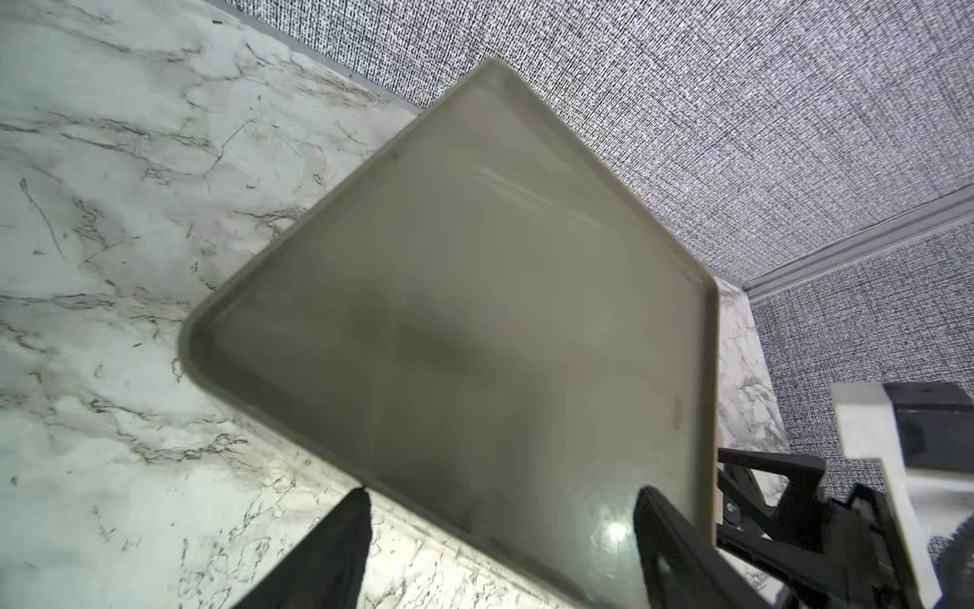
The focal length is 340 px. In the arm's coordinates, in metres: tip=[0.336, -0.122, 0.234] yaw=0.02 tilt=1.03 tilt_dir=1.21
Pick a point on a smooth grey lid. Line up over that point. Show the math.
Smooth grey lid: at (468, 333)
Spot straight below the gripper: (456, 497)
Gap right in the picture ~ 0.000 m
Gap up in the picture ~ 0.054 m
Picture right, in the arm's axes = (cos(yaw), sin(yaw)) = (cos(0.02), sin(0.02)) = (1.000, 0.020)
Picture up, in the arm's axes = (-sin(yaw), cos(yaw)) = (-0.020, 1.000)
Move = gap right * picture right + gap up * picture up = 0.000 * (1.000, 0.020) + 0.054 * (-0.020, 1.000) = (-0.001, 0.054) m
Goal = tip + move = (0.336, -0.122) + (-0.001, 0.054) = (0.335, -0.068) m
Length of the move = sqrt((-0.001)**2 + 0.054**2) = 0.054 m
Lined up before the move (within 0.02 m)? 0.054 >= 0.02, so no
